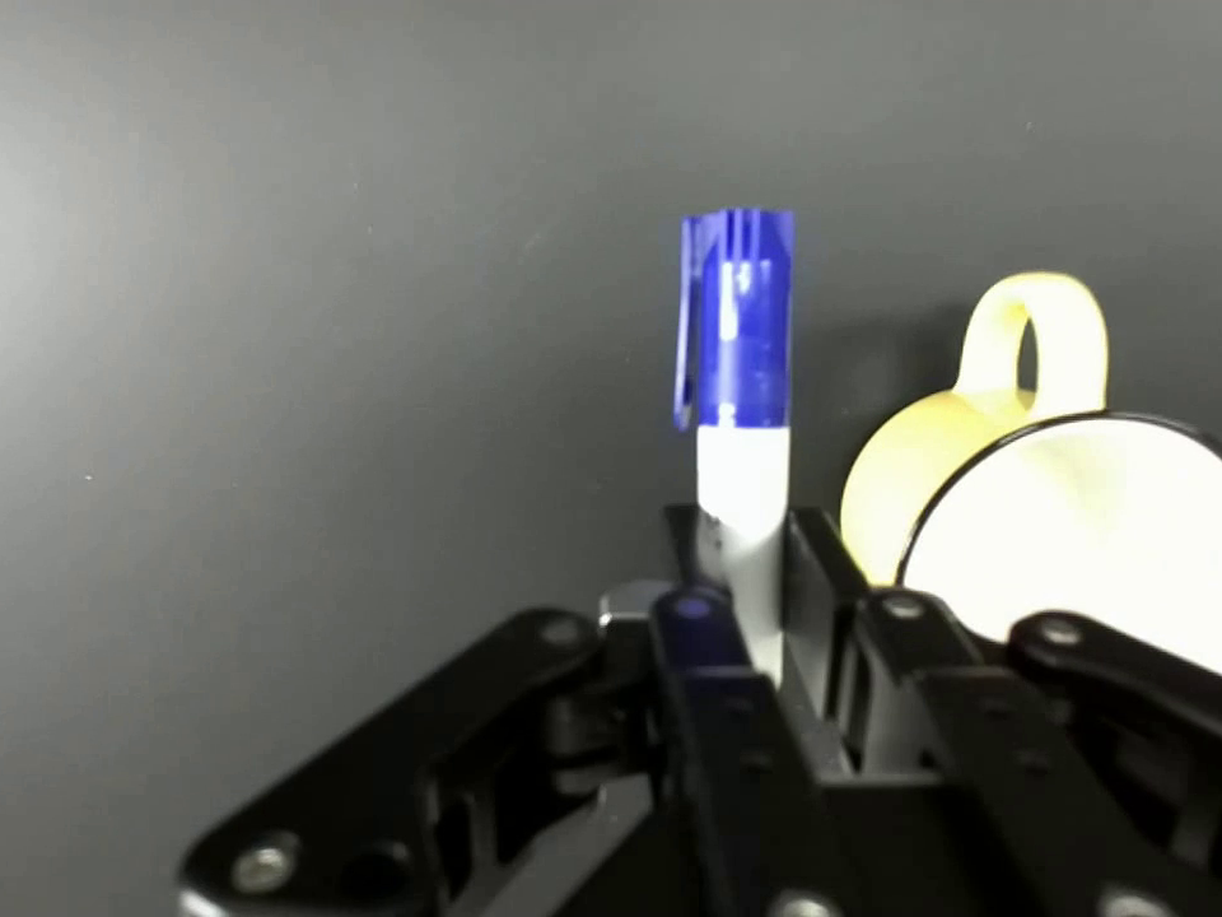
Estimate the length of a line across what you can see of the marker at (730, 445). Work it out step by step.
True span ≈ 1.6 cm
Opposite edges: (696, 445), (788, 446)
Apparent span = √((788 - 696)² + (446 - 445)²) = 92 px
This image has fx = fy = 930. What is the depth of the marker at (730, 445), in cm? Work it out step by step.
Depth = focal length × true span / apparent span = 930 × 1.6 / 92 = 16.2 cm
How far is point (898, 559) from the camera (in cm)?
23.8
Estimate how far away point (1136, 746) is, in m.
0.113
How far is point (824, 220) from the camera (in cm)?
30.2
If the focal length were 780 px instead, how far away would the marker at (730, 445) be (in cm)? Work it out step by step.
Depth = focal length × true span / apparent span = 780 × 1.6 / 92 = 13.6 cm
